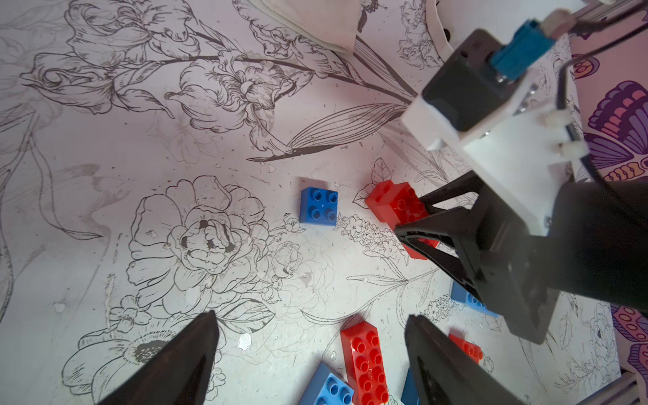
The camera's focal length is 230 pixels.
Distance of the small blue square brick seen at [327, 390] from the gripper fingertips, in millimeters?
145 mm
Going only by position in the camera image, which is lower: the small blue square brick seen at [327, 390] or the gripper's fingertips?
the small blue square brick seen at [327, 390]
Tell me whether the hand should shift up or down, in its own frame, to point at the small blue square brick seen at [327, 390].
down
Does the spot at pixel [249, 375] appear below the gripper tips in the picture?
yes
